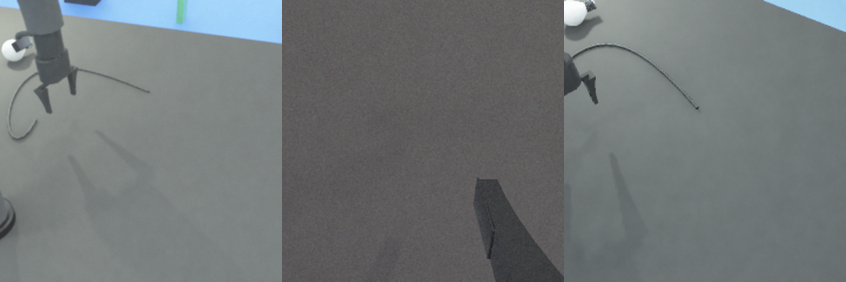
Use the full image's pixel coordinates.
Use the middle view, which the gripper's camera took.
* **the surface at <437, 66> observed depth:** 0.16 m
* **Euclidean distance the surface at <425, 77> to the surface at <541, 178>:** 0.08 m
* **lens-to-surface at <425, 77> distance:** 0.17 m
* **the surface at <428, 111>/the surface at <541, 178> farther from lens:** the surface at <541, 178>
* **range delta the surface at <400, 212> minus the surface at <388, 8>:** 0.06 m
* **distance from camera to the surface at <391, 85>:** 0.17 m
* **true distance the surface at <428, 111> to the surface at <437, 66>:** 0.02 m
